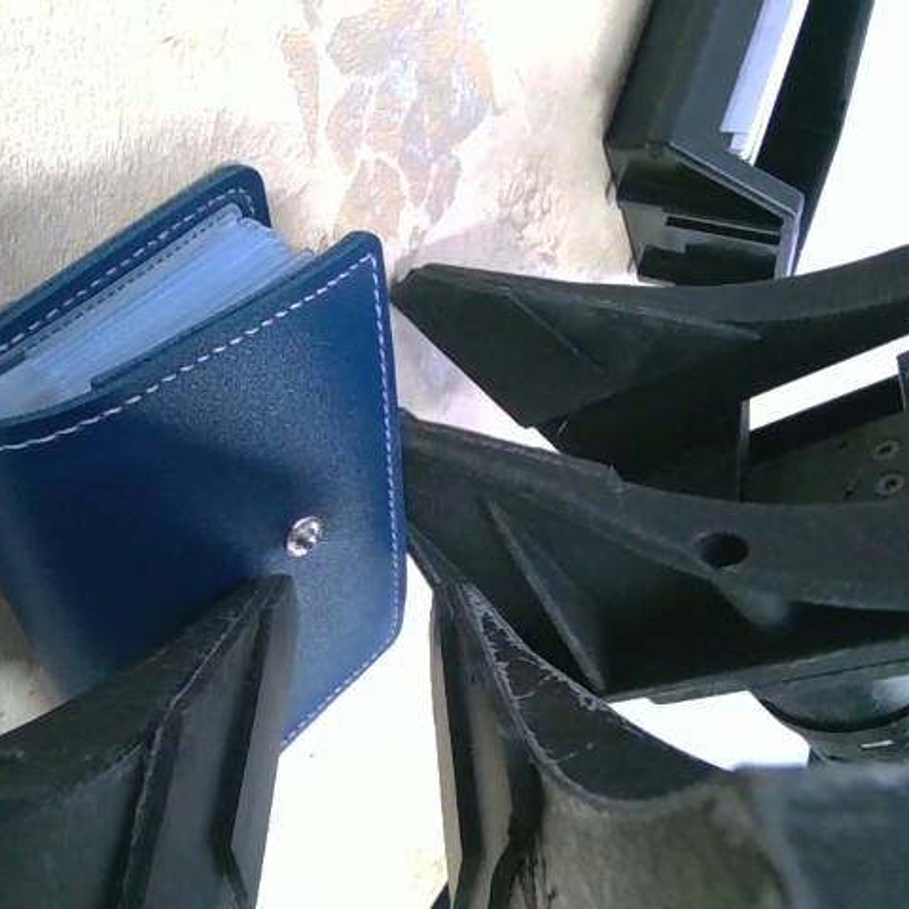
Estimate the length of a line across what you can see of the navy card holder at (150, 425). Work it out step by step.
Physical span ≈ 7.2 cm
Edges: (11, 604), (392, 369)
Span in the image = √((392 − 11)² + (604 − 369)²) = 448 px
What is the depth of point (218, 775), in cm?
9.9
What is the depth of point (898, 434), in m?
0.17
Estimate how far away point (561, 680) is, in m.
0.10
